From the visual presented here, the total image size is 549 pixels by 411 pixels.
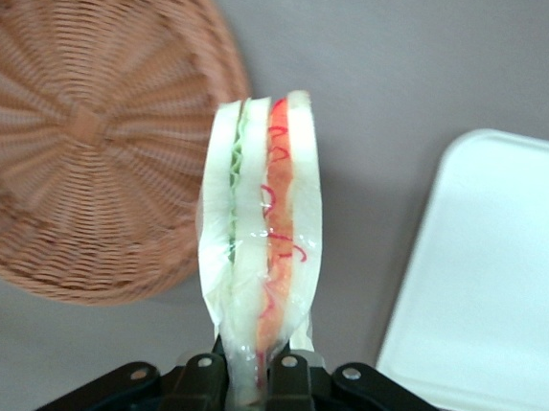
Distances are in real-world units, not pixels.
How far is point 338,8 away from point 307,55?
0.042 m

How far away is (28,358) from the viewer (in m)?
0.409

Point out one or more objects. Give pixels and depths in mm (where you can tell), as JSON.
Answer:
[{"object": "cream tray", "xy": [514, 285], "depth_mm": 328}, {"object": "reddish-brown wicker basket", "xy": [83, 142], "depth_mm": 326}, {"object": "clear-wrapped sandwich", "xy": [262, 239]}]

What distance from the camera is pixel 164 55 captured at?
30.0 centimetres

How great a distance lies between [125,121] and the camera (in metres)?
0.315

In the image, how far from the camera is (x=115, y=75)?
30.8 centimetres

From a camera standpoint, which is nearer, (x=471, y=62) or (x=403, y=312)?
(x=471, y=62)

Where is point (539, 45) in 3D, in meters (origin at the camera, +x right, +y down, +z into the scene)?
(0.204, -0.123, 0.281)

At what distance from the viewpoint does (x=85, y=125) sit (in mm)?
321

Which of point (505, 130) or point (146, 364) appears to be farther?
point (505, 130)

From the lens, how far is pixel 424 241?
32.5 centimetres

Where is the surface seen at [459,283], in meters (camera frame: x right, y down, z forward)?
(0.170, 0.071, 0.333)

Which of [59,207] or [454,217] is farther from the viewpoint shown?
[59,207]

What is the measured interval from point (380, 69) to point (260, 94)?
0.328 feet

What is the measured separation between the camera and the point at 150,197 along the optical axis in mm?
331

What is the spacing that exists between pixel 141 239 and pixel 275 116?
21.6 cm

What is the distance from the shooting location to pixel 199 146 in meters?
0.314

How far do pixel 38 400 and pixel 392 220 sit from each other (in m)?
0.436
